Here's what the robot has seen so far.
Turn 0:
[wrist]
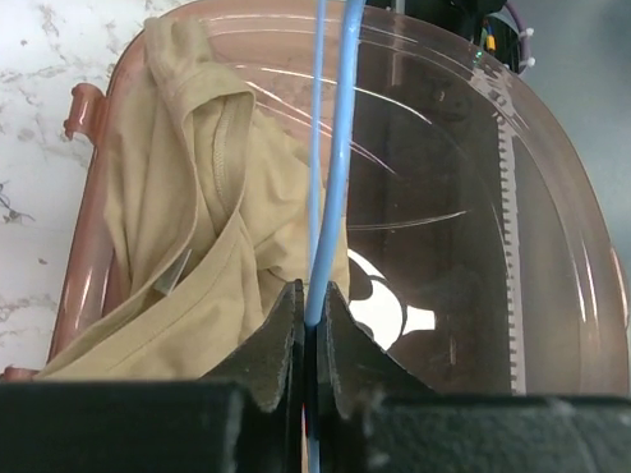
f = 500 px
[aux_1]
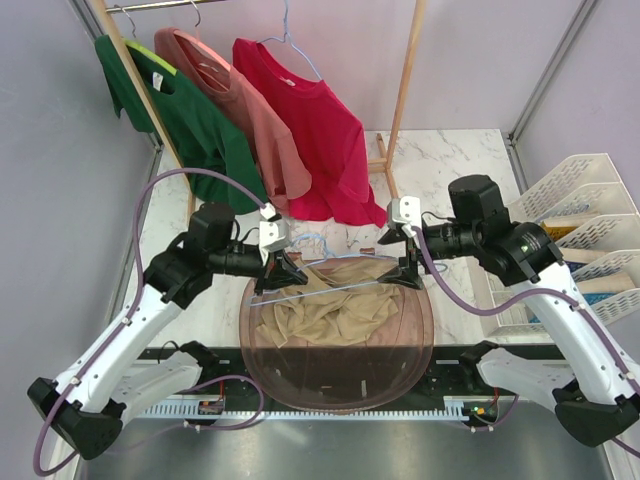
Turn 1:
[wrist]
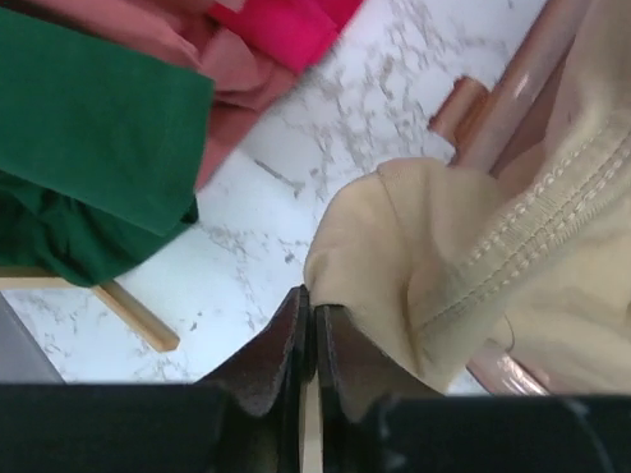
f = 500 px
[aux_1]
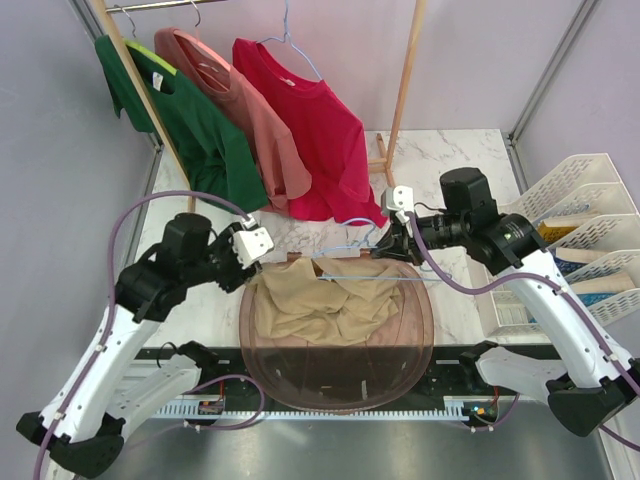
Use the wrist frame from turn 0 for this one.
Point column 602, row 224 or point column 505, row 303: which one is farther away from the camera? point column 505, row 303
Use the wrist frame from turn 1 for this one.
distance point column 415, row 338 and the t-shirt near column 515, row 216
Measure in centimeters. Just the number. 4.9
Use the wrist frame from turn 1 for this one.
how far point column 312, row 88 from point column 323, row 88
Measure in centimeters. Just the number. 1.2
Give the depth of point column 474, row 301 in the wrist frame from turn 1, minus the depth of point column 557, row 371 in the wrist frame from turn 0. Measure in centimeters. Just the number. -27.4
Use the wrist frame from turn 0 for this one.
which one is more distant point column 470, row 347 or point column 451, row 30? point column 451, row 30
